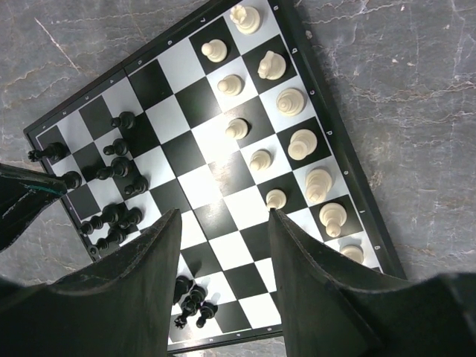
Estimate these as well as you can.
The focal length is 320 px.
Suppose you stand behind the camera facing the same way. Which shoulder, left or right, is the black pawn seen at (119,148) farther from? -> right
Trimming one side off the image so that the black pawn is cut out, which side goes, the left or right? -> left
